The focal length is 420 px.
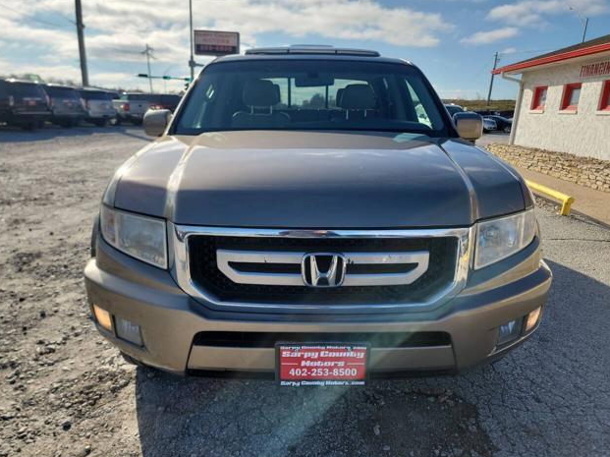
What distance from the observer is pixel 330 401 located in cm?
228

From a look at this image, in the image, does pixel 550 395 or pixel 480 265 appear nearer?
pixel 480 265

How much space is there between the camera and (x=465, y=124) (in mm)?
2977

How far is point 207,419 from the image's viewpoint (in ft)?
6.99

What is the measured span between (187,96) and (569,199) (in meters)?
5.57

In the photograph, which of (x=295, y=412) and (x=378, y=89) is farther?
(x=378, y=89)

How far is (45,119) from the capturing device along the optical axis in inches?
681

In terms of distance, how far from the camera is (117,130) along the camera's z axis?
2093cm

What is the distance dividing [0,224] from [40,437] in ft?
13.6

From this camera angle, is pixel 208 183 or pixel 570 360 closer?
pixel 208 183

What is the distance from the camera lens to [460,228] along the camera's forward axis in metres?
1.70

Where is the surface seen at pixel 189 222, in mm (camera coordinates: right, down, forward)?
(-452, -23, 1657)

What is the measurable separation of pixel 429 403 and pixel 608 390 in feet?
3.50

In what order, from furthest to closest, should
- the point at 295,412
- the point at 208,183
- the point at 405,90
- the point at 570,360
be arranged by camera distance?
the point at 405,90 → the point at 570,360 → the point at 295,412 → the point at 208,183

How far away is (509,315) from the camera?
71.2 inches

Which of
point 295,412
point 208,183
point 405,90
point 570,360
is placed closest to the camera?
point 208,183

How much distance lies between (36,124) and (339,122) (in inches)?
750

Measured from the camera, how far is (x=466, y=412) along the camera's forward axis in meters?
2.20

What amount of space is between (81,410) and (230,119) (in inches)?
77.0

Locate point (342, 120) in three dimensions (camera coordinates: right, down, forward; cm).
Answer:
(24, -71, 278)

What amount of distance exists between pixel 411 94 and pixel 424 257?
1962mm

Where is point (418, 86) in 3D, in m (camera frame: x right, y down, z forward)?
(0.86, -1.06, 3.21)

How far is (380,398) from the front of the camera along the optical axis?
2285 mm
